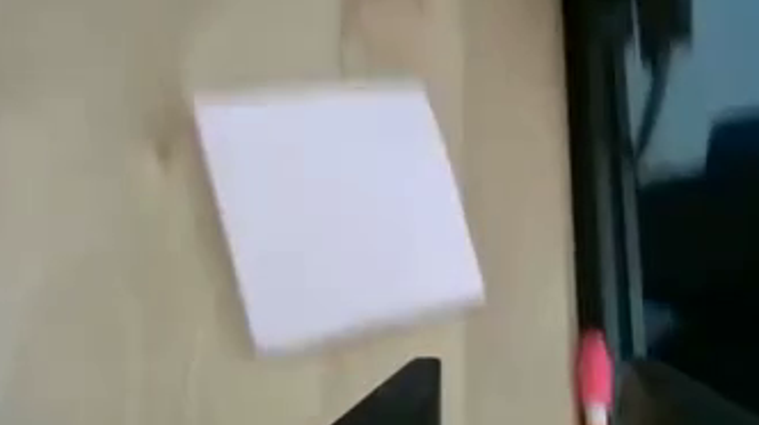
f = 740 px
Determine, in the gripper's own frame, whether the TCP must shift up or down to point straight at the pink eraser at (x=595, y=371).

Down

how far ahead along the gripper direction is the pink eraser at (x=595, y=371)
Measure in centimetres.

About 14 centimetres

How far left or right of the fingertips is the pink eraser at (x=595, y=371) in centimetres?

Right by 4 centimetres

